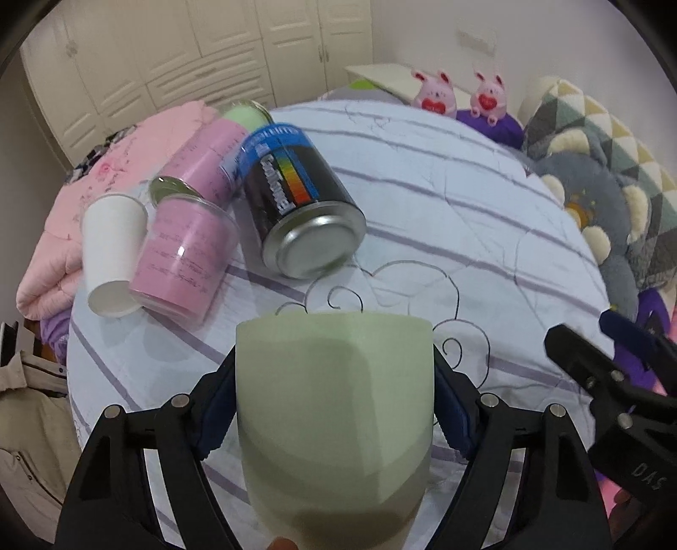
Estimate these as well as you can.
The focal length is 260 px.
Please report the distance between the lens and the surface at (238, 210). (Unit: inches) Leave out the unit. 8.2
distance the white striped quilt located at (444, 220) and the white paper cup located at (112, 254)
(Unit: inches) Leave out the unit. 9.9
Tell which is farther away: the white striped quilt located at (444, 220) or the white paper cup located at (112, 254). white striped quilt
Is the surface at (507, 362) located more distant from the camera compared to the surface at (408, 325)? Yes.
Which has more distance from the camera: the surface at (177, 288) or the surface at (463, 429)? surface at (177, 288)
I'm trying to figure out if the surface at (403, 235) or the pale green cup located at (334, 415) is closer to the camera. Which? pale green cup located at (334, 415)
